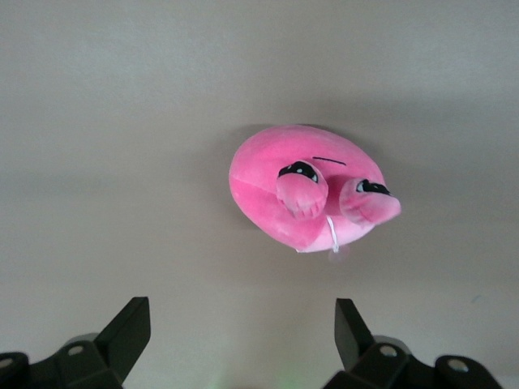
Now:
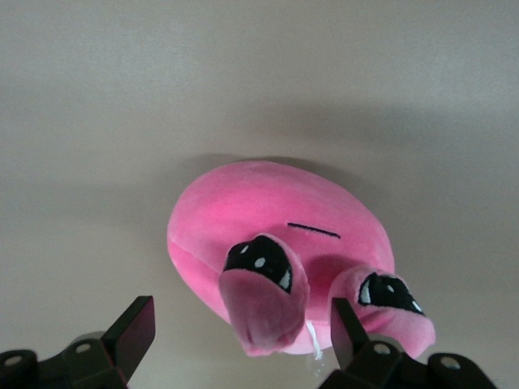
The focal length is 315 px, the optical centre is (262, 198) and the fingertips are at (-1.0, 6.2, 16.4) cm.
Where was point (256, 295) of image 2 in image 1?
[299, 183]
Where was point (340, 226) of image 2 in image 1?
[346, 158]
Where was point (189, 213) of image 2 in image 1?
[247, 158]
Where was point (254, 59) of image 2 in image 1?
[281, 54]
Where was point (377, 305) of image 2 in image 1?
[366, 191]
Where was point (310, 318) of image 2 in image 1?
[329, 214]
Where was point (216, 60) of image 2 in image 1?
[254, 57]
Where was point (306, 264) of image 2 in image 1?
[323, 179]
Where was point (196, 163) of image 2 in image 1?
[242, 132]
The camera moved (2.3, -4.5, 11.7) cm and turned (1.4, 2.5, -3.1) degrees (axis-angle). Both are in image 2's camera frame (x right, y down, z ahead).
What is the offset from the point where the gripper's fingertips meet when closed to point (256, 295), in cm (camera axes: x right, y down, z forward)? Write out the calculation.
Match in image 1: (299, 183)
Lens distortion: small
With the camera's turn undone = (299, 183) rotated by (-1.4, -2.5, 3.1) degrees = (286, 192)
Shift in y = 192 - 295 = -103 px
Pixels from centre = 192 - 198 = -6 px
Depth = (focal length * move down - pixels from centre * move ahead) / shift = (315 * (-4.5) - (-6) * 11.7) / (-103) = (-1417.5 - (-70.2)) / (-103) = -1347.3 / (-103) = 13.1 cm
Right of the camera = (x - centre x) * depth / focal length = (256 - 262) * 13.1 / 315 = -0.2 cm
Down from the camera = (y - centre y) * depth / focal length = (295 - 198) * 13.1 / 315 = 4.0 cm
From the fingertips = (right, down, depth) - fingertips = (-0.2, 4.0, 13.1) - (-1.0, 6.2, 16.4) = (0.8, -2.2, -3.3) cm
Between the fingers? no
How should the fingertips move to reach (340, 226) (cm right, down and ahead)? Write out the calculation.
Match in image 1: (346, 158)
Lens distortion: small
With the camera's turn undone = (346, 158) rotated by (-1.4, -2.5, 3.1) degrees = (333, 170)
Shift in y = 170 - 226 = -56 px
Pixels from centre = 170 - 198 = -28 px
Depth = (focal length * move down - pixels from centre * move ahead) / shift = (315 * (-4.5) - (-28) * 11.7) / (-56) = (-1417.5 - (-327.6)) / (-56) = -1089.9 / (-56) = 19.5 cm
Right of the camera = (x - centre x) * depth / focal length = (340 - 262) * 19.5 / 315 = 4.8 cm
Down from the camera = (y - centre y) * depth / focal length = (226 - 198) * 19.5 / 315 = 1.7 cm
From the fingertips = (right, down, depth) - fingertips = (4.8, 1.7, 19.5) - (-1.0, 6.2, 16.4) = (5.8, -4.5, 3.1) cm
Between the fingers? no
